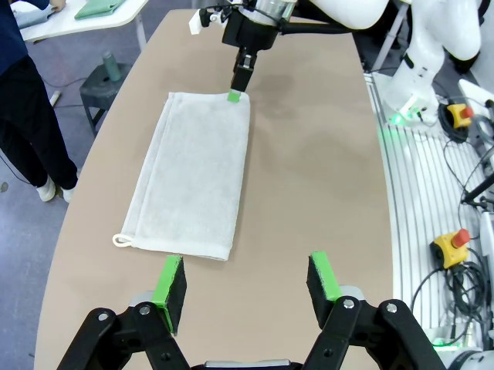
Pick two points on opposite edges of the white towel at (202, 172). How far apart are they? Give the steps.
True size ≈ 18.5 cm
Endpoints: (143, 164), (241, 178)
Size in the image = √((241 − 143)² + (178 − 164)²) = 99 px
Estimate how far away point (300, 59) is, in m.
0.66
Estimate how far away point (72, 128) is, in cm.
163.0
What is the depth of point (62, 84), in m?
1.82
